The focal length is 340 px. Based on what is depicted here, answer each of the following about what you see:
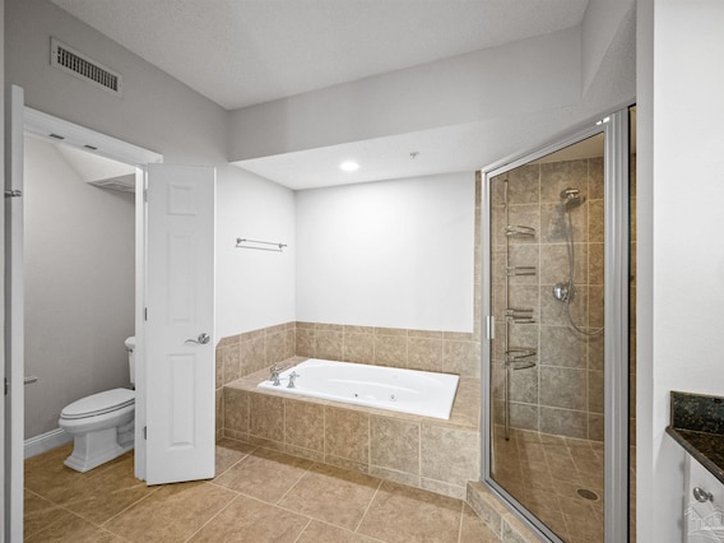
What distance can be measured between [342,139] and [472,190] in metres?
1.35

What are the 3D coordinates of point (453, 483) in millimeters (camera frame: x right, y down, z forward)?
(547, 1284, 2077)

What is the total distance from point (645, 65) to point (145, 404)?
9.43 feet

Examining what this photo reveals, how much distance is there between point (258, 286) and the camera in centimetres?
314

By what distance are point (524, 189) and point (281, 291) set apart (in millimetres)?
2431

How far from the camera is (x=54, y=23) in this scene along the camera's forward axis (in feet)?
5.29

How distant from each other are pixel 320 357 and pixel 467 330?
1501 millimetres

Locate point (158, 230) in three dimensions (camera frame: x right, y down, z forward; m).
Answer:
(-1.27, -0.26, 2.07)

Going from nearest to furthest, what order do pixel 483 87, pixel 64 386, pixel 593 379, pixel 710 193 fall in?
pixel 710 193
pixel 593 379
pixel 483 87
pixel 64 386

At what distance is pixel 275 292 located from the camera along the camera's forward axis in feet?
11.2

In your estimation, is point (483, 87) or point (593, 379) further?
point (483, 87)

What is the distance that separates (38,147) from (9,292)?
1.92 meters

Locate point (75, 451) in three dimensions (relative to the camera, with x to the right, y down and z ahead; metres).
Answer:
(-2.02, 1.27, 2.31)

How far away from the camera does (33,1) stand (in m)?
1.53

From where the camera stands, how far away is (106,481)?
6.92 ft

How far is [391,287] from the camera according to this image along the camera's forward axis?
3340 mm

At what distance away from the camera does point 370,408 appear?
7.61ft

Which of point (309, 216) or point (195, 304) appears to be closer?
point (195, 304)

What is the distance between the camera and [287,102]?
2.51 m

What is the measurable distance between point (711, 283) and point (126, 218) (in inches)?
157

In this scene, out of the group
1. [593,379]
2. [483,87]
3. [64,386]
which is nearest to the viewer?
[593,379]

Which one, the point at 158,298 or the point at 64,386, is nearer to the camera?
the point at 158,298

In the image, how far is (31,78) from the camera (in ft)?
5.01
